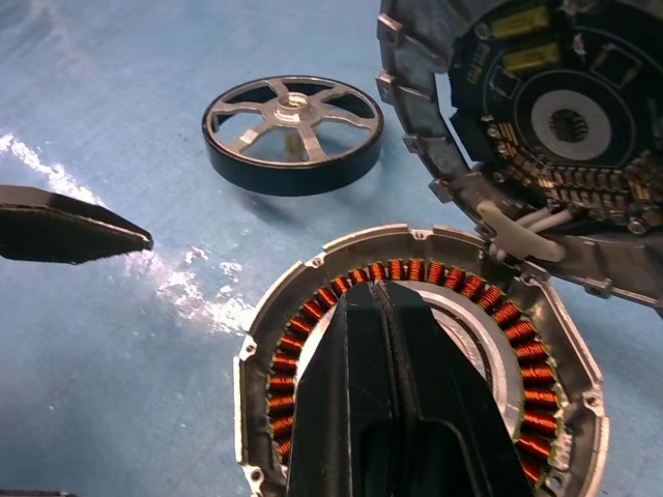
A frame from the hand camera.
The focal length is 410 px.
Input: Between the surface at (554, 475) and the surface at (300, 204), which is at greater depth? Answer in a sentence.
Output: Of the surface at (554, 475) and the surface at (300, 204), the more distant from the viewpoint is the surface at (300, 204).
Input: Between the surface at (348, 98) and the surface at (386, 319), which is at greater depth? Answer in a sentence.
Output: Of the surface at (348, 98) and the surface at (386, 319), the more distant from the viewpoint is the surface at (348, 98).
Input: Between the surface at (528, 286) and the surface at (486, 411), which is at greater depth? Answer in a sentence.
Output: Of the surface at (528, 286) and the surface at (486, 411), the more distant from the viewpoint is the surface at (528, 286).
